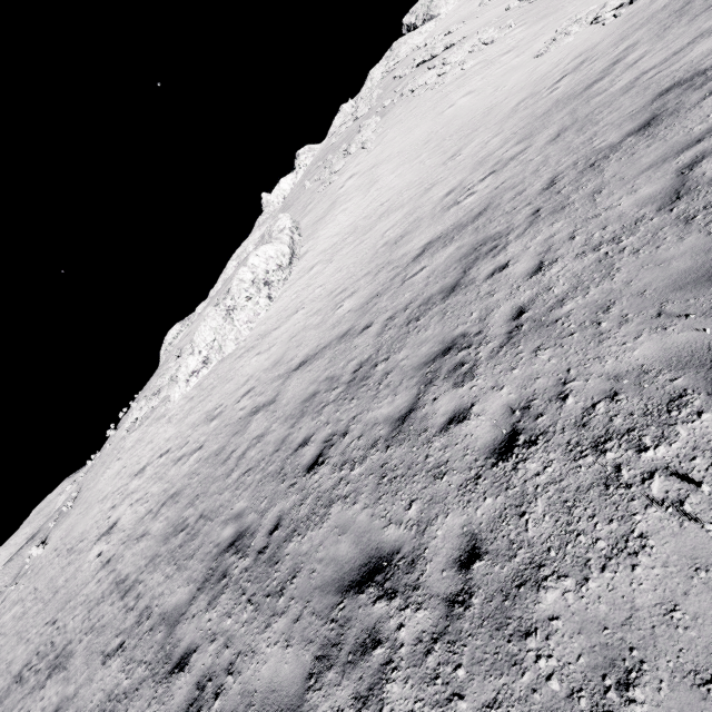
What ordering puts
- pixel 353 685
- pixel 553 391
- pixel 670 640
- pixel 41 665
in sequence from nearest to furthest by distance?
pixel 670 640 → pixel 353 685 → pixel 553 391 → pixel 41 665

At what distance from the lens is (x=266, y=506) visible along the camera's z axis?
734cm

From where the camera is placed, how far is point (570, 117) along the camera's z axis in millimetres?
12430

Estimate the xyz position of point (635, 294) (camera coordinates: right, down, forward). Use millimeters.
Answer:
(3712, -819, 4723)

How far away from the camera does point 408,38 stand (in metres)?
60.8

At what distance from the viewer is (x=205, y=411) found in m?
16.8

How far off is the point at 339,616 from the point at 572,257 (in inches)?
263

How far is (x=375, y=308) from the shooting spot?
11.4 metres

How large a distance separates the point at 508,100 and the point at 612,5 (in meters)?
6.45

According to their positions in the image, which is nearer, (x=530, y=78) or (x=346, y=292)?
(x=346, y=292)

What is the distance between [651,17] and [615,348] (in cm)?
1928

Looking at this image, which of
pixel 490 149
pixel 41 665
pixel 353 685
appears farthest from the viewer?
pixel 490 149

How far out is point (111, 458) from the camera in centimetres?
2327

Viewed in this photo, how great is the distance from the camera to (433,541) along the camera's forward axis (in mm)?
4039

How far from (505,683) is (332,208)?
2592 cm

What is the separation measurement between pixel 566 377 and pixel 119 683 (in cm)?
944

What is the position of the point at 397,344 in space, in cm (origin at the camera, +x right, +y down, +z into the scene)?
(100, -28, 856)

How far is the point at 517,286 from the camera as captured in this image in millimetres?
6852

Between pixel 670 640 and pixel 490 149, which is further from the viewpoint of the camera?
pixel 490 149

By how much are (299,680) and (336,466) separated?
3.09m

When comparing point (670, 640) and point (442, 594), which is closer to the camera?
point (670, 640)

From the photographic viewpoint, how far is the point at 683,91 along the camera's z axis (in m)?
8.48

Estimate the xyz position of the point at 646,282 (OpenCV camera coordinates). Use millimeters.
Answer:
(3888, -989, 4758)
